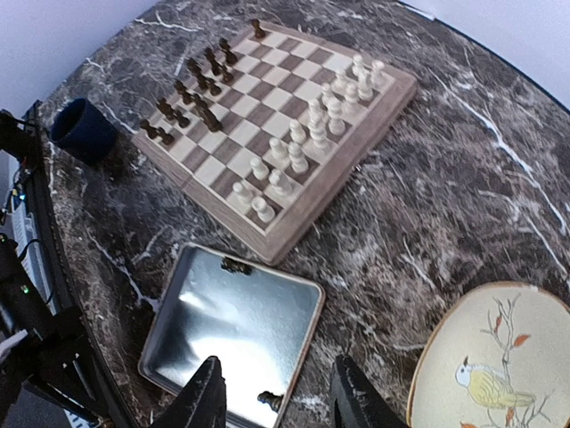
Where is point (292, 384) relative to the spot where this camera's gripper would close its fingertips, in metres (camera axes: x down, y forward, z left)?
(0.110, 0.167, -0.015)

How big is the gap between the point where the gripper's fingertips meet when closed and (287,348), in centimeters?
20.5

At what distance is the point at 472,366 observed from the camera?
0.222 meters

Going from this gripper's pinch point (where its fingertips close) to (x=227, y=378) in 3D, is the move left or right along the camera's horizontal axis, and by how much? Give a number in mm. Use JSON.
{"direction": "left", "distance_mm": 52}

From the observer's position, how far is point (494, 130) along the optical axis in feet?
1.003

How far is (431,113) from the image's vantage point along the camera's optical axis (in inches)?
13.18

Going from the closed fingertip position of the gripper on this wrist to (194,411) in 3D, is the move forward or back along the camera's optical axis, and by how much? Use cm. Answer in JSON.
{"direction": "back", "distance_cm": 3.1}

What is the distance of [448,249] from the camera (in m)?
0.278

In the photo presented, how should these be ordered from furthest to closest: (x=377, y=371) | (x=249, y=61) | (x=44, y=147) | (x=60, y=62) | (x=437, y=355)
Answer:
(x=60, y=62) > (x=44, y=147) > (x=249, y=61) > (x=377, y=371) > (x=437, y=355)

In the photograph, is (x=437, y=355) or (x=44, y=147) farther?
(x=44, y=147)

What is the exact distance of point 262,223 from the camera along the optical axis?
0.310 metres

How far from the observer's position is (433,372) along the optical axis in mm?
224

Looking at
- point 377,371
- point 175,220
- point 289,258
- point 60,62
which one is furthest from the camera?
point 60,62

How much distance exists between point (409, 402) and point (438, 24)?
1.730 ft

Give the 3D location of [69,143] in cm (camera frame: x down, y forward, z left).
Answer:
(-10.8, 38.3, 31.4)

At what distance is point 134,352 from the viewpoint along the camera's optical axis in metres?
0.318

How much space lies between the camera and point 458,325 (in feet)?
0.765

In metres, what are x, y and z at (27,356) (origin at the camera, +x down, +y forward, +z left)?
(0.129, 0.193, 0.227)

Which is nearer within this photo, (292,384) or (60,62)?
(292,384)

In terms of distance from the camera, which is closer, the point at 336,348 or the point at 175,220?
the point at 336,348

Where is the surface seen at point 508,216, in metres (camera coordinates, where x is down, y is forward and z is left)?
(0.002, 0.270, -0.254)

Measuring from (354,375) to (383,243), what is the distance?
23.8cm

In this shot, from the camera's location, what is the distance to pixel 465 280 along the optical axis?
0.861ft

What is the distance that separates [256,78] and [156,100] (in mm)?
191

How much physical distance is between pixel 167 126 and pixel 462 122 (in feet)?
1.282

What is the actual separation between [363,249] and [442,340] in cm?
12.0

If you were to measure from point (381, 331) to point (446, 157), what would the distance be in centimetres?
20.6
